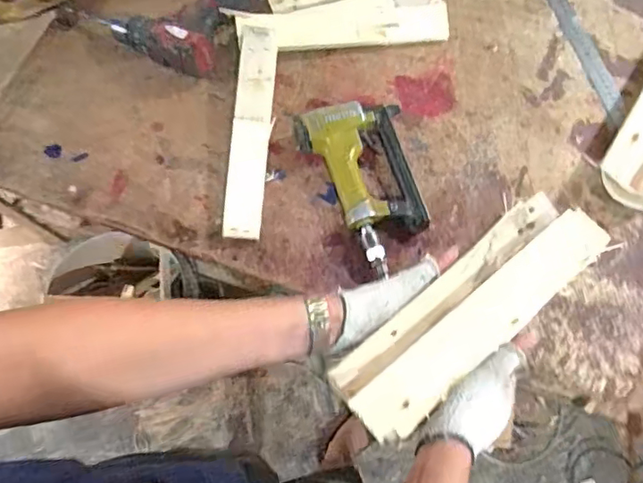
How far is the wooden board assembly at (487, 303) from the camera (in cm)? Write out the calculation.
Opposite edges: (354, 416), (577, 210)
Physical size: about 28.7 cm
Apparent size = sqrt((577 - 354)^2 + (416 - 210)^2) = 304 px
Focal length: about 540 px
Distance = focal length * physical size / apparent size = 540 * 28.7 / 304 = 51.0 cm
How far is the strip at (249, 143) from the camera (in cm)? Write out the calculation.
Opposite edges: (257, 25), (243, 239)
Physical size: about 27.9 cm
Apparent size = sqrt((257 - 243)^2 + (239 - 25)^2) = 214 px
Distance = focal length * physical size / apparent size = 540 * 27.9 / 214 = 70.4 cm
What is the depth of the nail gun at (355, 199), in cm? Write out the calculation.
Opposite edges: (336, 104), (386, 276)
Physical size: about 22.7 cm
Apparent size = sqrt((386 - 336)^2 + (276 - 104)^2) = 179 px
Distance = focal length * physical size / apparent size = 540 * 22.7 / 179 = 68.5 cm
